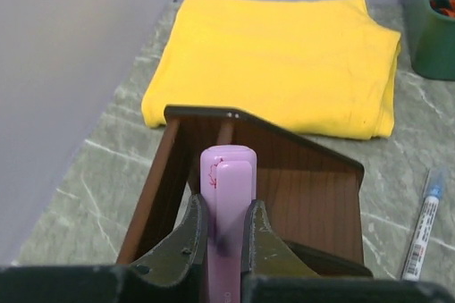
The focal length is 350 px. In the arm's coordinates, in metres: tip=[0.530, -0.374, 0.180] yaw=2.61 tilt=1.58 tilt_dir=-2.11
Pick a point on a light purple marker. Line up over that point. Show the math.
Light purple marker: pixel (228, 183)
Where the gripper would land: (234, 207)
Error right in the picture ≈ 0.000 m
Error up in the picture ≈ 0.001 m
Picture right, in the arm's axes = (cos(yaw), sin(yaw)) = (cos(2.61), sin(2.61)) = (-0.862, 0.507)
Picture up, in the arm's axes = (-sin(yaw), cos(yaw)) = (-0.507, -0.862)
Move = error right × picture right + error up × picture up = 0.000 × (-0.862, 0.507) + 0.001 × (-0.507, -0.862) = (-0.001, -0.001) m
Target = tip + move = (0.530, -0.374) + (-0.001, -0.001) = (0.529, -0.375) m
Distance to move = √((-0.001)² + (-0.001)²) = 0.001 m
Lined up before the move (within 0.02 m)? 0.001 < 0.02, so yes
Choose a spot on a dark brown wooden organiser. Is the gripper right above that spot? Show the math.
Dark brown wooden organiser: pixel (307, 204)
Where the gripper would land: (234, 207)
Error right in the picture ≈ 0.037 m
Error up in the picture ≈ 0.046 m
Picture right, in the arm's axes = (cos(yaw), sin(yaw)) = (cos(2.61), sin(2.61)) = (-0.862, 0.507)
Picture up, in the arm's axes = (-sin(yaw), cos(yaw)) = (-0.507, -0.862)
Move = error right × picture right + error up × picture up = 0.037 × (-0.862, 0.507) + 0.046 × (-0.507, -0.862) = (-0.055, -0.021) m
Target = tip + move = (0.530, -0.374) + (-0.055, -0.021) = (0.475, -0.395) m
Distance to move = √((-0.055)² + (-0.021)²) = 0.059 m
Lined up (within 0.02 m)? 0.059 ≥ 0.02, so no
